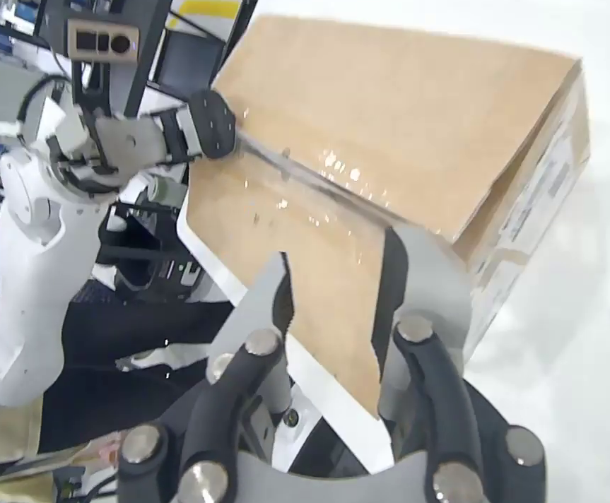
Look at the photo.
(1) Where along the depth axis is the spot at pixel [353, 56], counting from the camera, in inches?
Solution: 9.7 in.
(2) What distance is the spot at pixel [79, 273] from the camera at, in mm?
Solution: 441 mm.
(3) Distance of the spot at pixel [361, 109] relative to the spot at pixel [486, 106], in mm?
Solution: 84 mm.
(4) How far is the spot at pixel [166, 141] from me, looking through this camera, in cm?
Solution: 32.2 cm.
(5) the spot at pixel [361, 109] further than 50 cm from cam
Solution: No.
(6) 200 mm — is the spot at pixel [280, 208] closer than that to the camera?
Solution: No.
